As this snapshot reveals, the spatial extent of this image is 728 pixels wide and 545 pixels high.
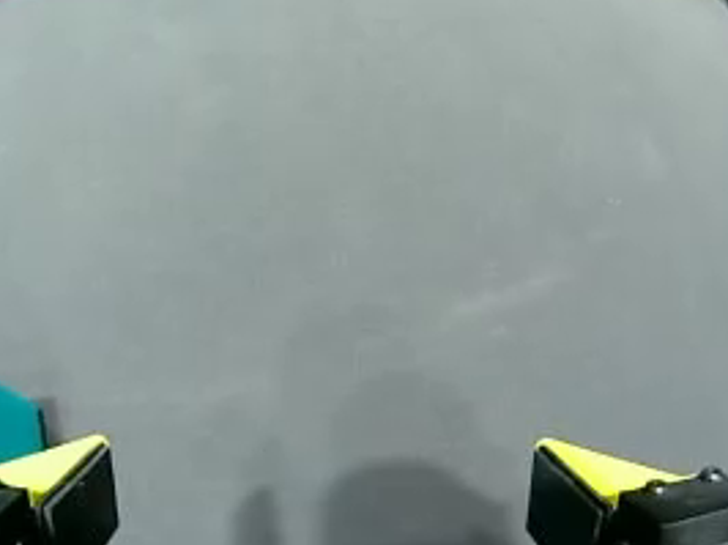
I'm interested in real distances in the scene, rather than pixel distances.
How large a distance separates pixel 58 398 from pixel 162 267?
92 millimetres

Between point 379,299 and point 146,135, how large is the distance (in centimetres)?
18.0

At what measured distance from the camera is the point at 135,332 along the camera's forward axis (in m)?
0.286

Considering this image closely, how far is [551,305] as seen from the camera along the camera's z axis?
11.93 inches

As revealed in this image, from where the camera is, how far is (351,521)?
0.829 feet

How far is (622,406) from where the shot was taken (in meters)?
0.280

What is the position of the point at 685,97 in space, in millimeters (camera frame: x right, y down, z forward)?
(247, -131, 379)

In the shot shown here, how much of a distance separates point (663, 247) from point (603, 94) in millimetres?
123

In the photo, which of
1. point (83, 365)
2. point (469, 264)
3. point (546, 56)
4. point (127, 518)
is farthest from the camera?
point (546, 56)

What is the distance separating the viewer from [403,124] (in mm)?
351

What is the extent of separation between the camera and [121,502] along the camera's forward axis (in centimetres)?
24.8

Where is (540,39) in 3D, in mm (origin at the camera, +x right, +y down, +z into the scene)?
(133, -172, 394)

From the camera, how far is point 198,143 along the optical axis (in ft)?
1.111

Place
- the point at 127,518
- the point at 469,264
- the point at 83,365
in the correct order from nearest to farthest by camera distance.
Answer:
the point at 127,518
the point at 83,365
the point at 469,264

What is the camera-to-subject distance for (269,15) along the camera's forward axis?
391 mm

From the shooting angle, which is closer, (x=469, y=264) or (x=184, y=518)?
(x=184, y=518)

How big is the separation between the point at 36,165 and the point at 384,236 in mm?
228

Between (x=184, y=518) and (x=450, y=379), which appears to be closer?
(x=184, y=518)

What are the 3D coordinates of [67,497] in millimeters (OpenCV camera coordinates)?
(-52, 40, 88)

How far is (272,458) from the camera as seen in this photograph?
263mm

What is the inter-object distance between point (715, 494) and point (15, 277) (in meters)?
0.341

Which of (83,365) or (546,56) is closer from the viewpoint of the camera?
(83,365)

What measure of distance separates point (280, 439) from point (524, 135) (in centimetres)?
23.4
